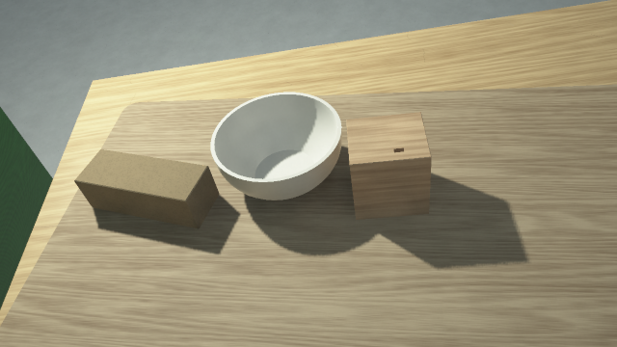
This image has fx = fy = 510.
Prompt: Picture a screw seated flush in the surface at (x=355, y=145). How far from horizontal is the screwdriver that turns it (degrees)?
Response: 90

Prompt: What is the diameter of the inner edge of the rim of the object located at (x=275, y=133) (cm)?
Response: 12

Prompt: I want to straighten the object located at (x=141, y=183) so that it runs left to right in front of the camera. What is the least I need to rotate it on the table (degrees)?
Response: 19

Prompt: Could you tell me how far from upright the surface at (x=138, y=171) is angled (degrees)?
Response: 90

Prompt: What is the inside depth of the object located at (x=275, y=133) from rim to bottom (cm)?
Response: 5

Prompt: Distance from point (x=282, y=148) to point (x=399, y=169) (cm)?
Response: 16

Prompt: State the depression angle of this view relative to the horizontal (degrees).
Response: 46

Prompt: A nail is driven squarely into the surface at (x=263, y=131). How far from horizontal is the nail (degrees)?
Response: 36

